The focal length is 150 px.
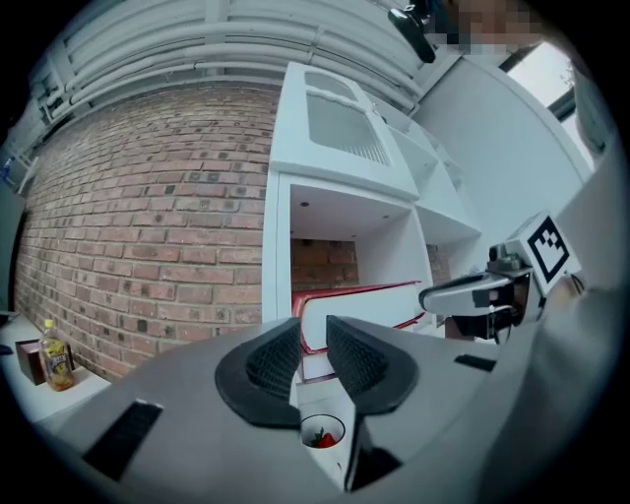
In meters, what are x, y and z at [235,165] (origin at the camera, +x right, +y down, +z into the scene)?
(-0.299, -0.321, 0.490)

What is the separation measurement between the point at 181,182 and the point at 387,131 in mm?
688

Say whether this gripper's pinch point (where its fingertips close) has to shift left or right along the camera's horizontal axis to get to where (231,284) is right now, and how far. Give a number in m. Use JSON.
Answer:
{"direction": "left", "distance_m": 0.245}

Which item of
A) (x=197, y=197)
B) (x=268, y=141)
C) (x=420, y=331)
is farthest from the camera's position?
(x=268, y=141)

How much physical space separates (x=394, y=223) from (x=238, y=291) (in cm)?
45.1

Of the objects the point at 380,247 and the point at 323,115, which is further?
the point at 380,247

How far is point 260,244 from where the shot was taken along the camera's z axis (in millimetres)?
451

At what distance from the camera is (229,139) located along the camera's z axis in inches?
20.13

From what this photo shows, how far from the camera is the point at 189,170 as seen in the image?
42.6cm

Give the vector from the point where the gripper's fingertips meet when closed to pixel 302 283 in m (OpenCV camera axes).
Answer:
(-0.043, 0.056, 0.361)

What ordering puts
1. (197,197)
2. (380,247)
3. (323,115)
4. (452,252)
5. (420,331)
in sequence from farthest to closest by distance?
(452,252) > (197,197) > (380,247) > (323,115) > (420,331)

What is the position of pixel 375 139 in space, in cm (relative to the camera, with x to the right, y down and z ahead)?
(14.6, -26.0, 28.9)

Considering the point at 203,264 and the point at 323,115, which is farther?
the point at 203,264

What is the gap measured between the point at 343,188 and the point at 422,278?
226 millimetres

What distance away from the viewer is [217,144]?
487mm

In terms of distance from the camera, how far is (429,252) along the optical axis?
74.8cm

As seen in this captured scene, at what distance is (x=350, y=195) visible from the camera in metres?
0.228

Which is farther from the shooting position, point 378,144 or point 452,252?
point 452,252

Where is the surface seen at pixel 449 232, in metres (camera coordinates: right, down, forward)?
(0.565, -0.068, 0.491)

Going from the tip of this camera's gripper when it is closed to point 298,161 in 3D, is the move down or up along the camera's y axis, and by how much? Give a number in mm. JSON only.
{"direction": "up", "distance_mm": 175}

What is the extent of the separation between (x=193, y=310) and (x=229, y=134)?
71.7 cm

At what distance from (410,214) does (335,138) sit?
21.7cm

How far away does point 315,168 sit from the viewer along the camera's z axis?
0.646ft

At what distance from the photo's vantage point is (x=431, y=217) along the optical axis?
1.140 ft

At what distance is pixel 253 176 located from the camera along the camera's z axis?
50.2 centimetres

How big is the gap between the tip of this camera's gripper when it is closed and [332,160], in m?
0.216

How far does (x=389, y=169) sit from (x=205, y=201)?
54.1 cm
